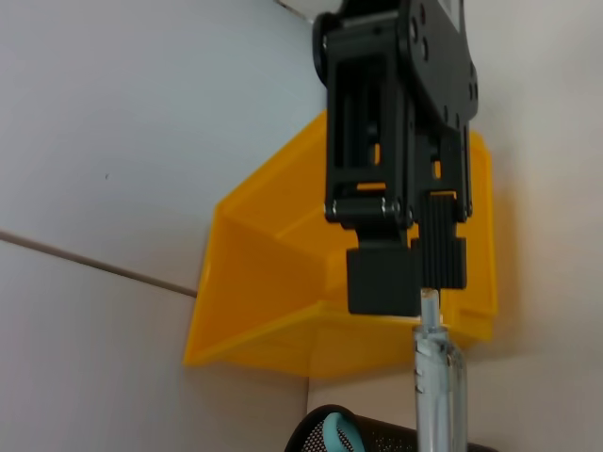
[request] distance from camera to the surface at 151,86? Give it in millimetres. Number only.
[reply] 553
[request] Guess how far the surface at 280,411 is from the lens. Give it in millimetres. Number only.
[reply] 483
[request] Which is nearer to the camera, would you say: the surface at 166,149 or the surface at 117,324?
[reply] surface at 117,324
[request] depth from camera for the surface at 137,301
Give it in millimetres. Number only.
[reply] 451
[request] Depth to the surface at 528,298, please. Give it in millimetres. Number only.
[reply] 334
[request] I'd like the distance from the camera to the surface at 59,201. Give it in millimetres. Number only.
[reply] 450
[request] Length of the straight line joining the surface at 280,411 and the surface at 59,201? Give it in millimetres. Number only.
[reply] 246
